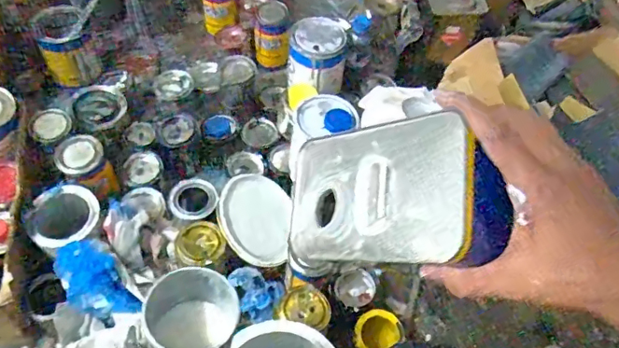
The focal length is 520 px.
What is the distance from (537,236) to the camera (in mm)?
335

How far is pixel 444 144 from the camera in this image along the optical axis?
35.1 cm

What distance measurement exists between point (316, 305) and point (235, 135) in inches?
13.85

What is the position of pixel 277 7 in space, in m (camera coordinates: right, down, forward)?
(-0.064, -0.335, 1.056)

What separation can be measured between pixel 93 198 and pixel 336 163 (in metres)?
0.518

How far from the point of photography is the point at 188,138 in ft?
3.017

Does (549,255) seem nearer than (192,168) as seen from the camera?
Yes

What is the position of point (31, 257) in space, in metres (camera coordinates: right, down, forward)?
(-0.393, 0.119, 0.736)

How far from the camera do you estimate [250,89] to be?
94.7cm

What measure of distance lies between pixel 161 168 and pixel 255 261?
263 millimetres

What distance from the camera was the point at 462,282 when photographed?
1.193 feet

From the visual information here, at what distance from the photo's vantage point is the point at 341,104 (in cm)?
83.6

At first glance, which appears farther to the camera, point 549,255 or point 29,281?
point 29,281

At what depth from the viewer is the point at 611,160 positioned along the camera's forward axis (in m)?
0.932

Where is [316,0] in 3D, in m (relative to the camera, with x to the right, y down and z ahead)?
(0.015, -0.408, 1.233)

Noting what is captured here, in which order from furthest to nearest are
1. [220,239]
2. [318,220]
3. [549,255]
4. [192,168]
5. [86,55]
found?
[86,55]
[192,168]
[220,239]
[318,220]
[549,255]

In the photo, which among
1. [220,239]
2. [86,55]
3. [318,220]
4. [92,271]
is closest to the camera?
[318,220]

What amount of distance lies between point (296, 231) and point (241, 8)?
0.771 metres

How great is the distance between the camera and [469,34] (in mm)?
946

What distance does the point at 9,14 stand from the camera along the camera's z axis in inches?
37.42

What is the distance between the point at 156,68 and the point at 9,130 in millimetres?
361

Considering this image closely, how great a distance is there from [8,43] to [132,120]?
0.908 feet

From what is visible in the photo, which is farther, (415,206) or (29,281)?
(29,281)
